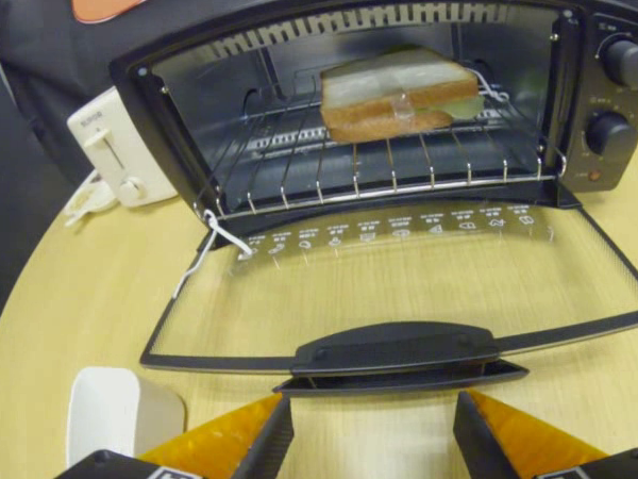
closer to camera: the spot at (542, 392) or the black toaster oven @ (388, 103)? the spot at (542, 392)
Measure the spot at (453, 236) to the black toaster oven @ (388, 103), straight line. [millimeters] approx. 115 mm
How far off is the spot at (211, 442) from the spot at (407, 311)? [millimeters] approx. 139 mm
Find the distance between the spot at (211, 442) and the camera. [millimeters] approx. 97 mm
